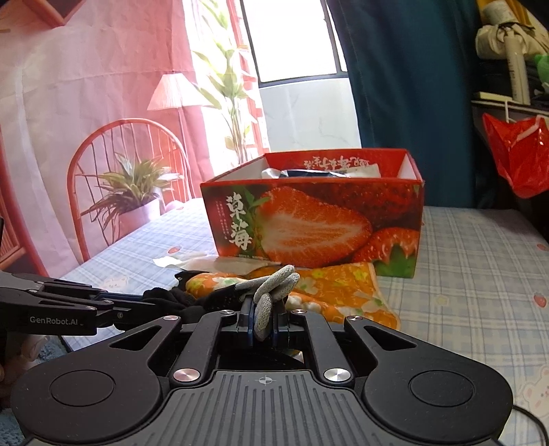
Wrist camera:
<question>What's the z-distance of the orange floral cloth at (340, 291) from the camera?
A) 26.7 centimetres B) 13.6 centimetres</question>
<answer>A</answer>
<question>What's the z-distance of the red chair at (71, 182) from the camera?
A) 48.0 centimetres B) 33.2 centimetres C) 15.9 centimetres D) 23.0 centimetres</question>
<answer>A</answer>
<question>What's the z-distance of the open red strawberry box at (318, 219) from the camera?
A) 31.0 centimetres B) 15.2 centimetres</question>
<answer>A</answer>
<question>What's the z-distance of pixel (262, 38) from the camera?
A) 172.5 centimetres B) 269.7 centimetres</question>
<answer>A</answer>
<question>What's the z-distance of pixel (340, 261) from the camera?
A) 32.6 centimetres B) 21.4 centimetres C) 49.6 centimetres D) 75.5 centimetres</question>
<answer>A</answer>
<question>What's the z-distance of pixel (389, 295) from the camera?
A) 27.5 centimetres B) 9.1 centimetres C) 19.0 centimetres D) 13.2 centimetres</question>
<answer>A</answer>
